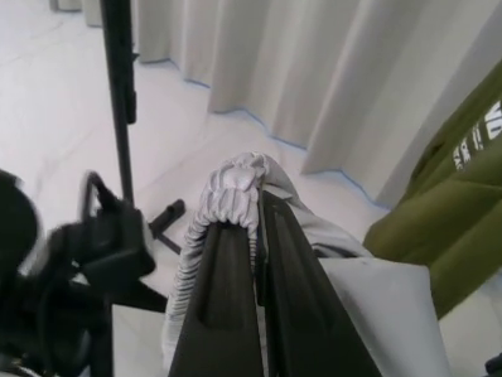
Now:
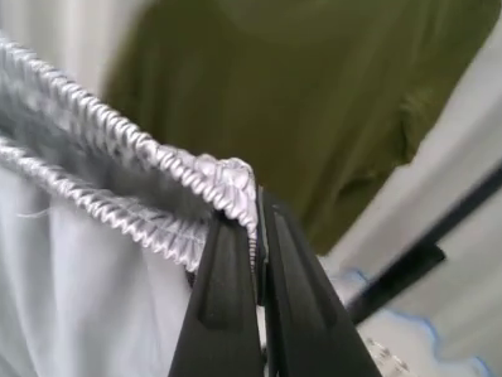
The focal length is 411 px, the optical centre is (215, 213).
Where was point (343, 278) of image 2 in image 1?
[490, 285]
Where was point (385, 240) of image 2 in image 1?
out of view
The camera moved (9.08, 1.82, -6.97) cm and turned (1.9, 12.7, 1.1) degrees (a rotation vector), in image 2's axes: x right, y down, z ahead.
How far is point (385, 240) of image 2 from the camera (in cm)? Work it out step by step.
In image 1: out of view, so can't triangulate
Depth by eye: about 123.4 cm
